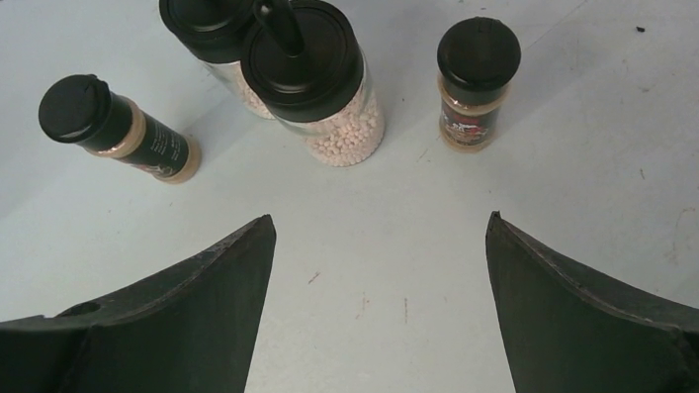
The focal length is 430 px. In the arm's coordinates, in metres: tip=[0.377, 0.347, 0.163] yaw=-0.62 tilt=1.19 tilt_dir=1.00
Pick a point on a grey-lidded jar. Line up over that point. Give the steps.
Grey-lidded jar: at (305, 69)
Going straight down, the gripper lands at: (410, 265)
Offset right in the image ~ -0.043 m
Offset up in the image ~ 0.086 m
Image right, in the arm's axes = (cos(yaw), sin(yaw)) = (cos(-0.62), sin(-0.62)) = (0.814, -0.581)
Image up, in the arm's axes = (-sin(yaw), cos(yaw)) = (0.581, 0.814)
Move = offset right * image right + offset up * image up = -0.043 * (0.814, -0.581) + 0.086 * (0.581, 0.814) = (0.015, 0.095) m
New position = tip + move = (0.377, 0.347) + (0.015, 0.095) = (0.392, 0.442) m
Length of the move = sqrt(0.015**2 + 0.095**2) = 0.096 m
Lined up to begin with (within 0.02 m)? 0.096 >= 0.02, so no
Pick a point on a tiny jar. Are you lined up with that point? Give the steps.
Tiny jar: at (90, 118)
Going straight down, the gripper lands at: (410, 265)
Offset right in the image ~ -0.165 m
Offset up in the image ~ 0.070 m
Image right, in the arm's axes = (cos(yaw), sin(yaw)) = (cos(-0.62), sin(-0.62)) = (0.814, -0.581)
Image up, in the arm's axes = (-sin(yaw), cos(yaw)) = (0.581, 0.814)
Move = offset right * image right + offset up * image up = -0.165 * (0.814, -0.581) + 0.070 * (0.581, 0.814) = (-0.094, 0.153) m
New position = tip + move = (0.377, 0.347) + (-0.094, 0.153) = (0.283, 0.500) m
Length of the move = sqrt((-0.094)**2 + 0.153**2) = 0.180 m
Lined up (within 0.02 m)? 0.180 >= 0.02, so no
